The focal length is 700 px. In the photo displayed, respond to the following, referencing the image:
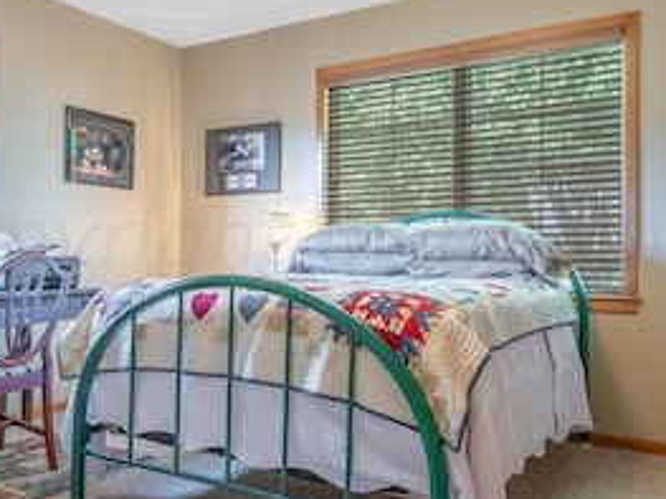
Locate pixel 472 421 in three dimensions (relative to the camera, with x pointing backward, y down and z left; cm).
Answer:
(-182, 43, -34)

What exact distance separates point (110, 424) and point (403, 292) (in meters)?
1.14

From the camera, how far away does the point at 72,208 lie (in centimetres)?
396

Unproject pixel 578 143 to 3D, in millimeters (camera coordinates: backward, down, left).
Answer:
(-3719, -542, -1215)

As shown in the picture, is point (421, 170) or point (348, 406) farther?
point (421, 170)

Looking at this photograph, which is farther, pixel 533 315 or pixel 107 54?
pixel 107 54

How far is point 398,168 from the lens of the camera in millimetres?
4193

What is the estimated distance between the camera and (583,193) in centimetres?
371

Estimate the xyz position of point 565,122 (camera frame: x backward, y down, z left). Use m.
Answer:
(-3.74, -0.65, -1.16)

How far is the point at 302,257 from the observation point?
3609 mm

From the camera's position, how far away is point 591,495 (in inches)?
113

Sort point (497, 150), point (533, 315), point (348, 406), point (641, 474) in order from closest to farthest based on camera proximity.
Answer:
point (348, 406) < point (533, 315) < point (641, 474) < point (497, 150)

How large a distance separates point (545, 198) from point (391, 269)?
100cm

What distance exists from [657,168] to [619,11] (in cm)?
79

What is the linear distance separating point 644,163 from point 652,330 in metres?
0.80

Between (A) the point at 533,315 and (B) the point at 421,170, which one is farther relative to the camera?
(B) the point at 421,170

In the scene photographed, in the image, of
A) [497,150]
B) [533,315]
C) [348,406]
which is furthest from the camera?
[497,150]

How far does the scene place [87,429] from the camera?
241 cm

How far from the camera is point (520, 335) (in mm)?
2412

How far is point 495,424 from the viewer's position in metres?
2.00

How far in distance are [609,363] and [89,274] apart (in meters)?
2.88

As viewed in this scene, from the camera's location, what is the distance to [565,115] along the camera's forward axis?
3.74 metres

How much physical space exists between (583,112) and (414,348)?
2.34 m
